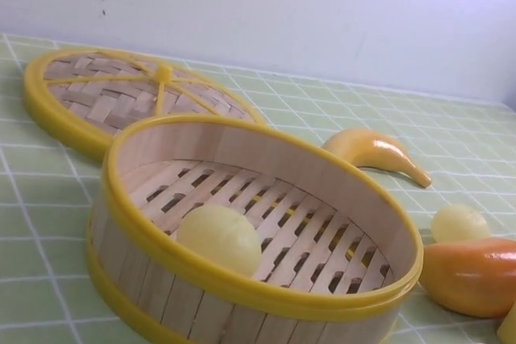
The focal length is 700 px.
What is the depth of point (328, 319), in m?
0.393
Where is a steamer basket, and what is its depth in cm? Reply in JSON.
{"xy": [288, 328], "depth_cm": 38.9}
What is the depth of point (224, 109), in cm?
64.8
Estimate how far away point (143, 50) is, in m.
0.765
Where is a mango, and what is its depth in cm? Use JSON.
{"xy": [488, 273], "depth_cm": 52.2}
